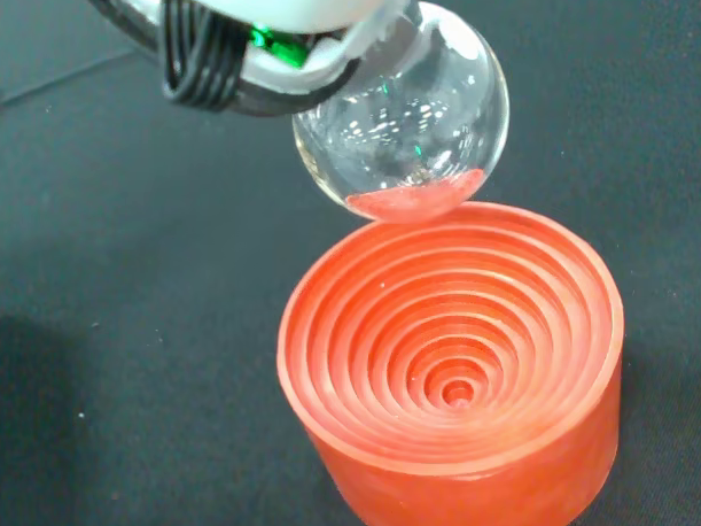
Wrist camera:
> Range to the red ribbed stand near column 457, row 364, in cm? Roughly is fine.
23 cm.
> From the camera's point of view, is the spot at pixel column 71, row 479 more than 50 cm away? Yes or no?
No.
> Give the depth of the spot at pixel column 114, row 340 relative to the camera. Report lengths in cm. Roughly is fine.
30 cm.
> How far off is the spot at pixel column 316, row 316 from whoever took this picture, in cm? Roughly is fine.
22 cm.
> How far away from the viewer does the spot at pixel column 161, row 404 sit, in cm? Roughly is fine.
27 cm.
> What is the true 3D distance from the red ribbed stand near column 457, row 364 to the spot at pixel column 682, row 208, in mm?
119 mm.
